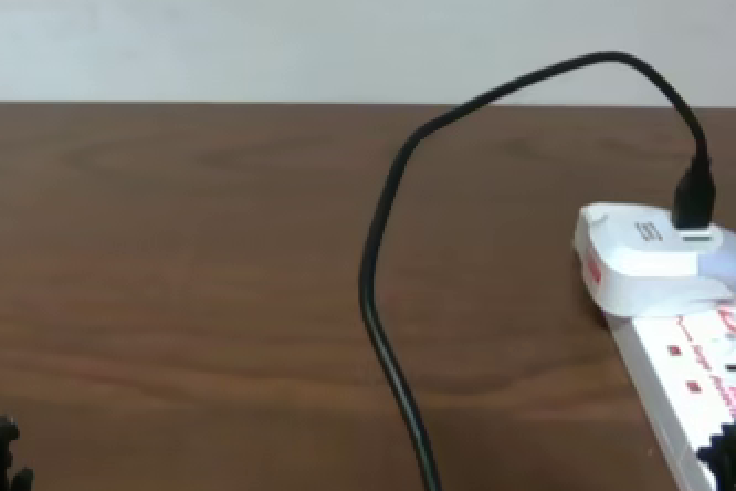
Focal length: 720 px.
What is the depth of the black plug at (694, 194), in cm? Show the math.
Real size ≈ 3.5 cm
Edges: (694, 155), (694, 228)
Size in pixels = 228 − 155 = 73 px
Distance from the camera = focal length × real size ÷ size in pixels = 720 × 3.5 ÷ 73 = 34.5 cm
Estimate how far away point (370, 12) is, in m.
0.58
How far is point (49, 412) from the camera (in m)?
0.32
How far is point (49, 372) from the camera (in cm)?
34.4
